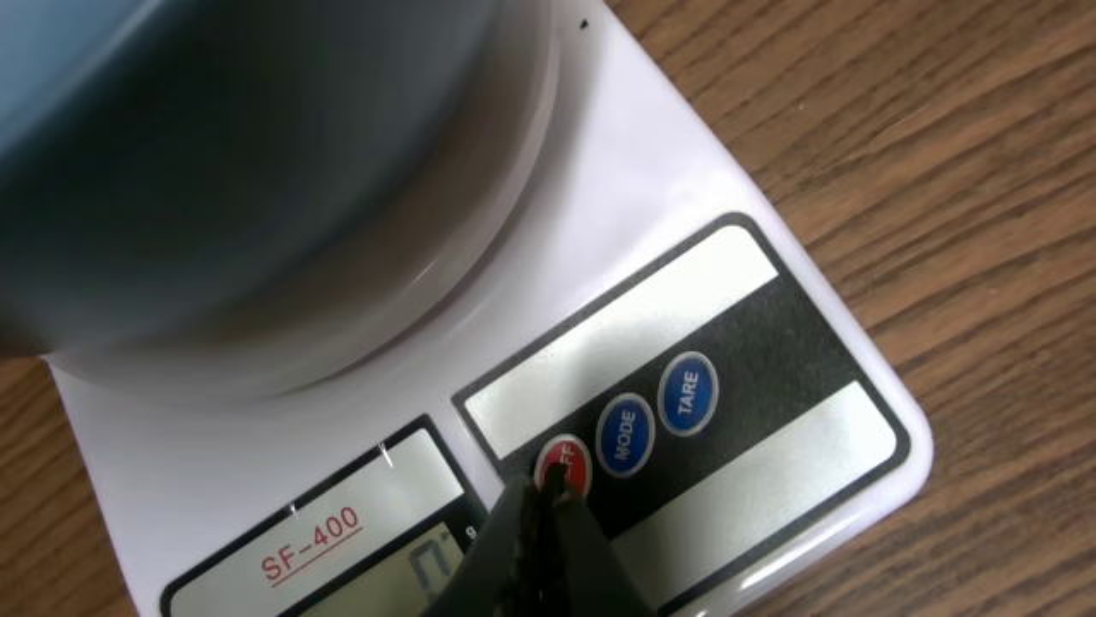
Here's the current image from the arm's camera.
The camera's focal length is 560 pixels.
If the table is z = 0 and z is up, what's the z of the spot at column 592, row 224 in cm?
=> 2.2 cm.
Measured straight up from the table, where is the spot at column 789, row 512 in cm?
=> 1.5 cm.
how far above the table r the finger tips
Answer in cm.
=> 3.0 cm.
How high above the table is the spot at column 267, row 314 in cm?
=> 4.2 cm.
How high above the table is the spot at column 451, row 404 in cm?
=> 2.2 cm.
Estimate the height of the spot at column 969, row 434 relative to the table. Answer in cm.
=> 0.0 cm.
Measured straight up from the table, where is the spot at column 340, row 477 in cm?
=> 2.2 cm.
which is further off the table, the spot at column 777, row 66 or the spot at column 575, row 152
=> The spot at column 575, row 152.
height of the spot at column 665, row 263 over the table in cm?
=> 2.1 cm.
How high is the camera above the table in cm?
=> 12.8 cm.
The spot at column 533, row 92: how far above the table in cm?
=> 3.6 cm.
